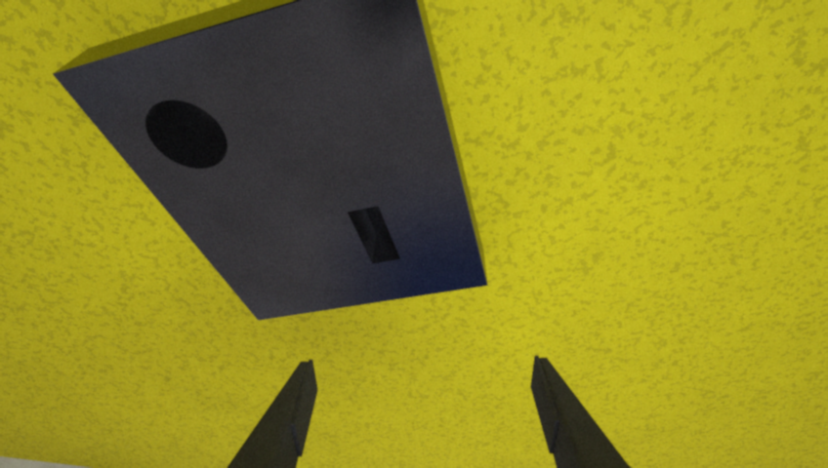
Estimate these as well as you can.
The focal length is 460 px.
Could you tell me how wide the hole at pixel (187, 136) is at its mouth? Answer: 0.037 metres.
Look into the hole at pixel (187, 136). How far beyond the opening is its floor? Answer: 0.025 metres.
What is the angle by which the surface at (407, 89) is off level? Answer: 0°.
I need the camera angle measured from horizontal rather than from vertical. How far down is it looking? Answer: 47°.
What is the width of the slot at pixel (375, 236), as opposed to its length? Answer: 0.018 metres.
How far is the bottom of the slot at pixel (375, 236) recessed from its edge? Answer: 0.026 metres.
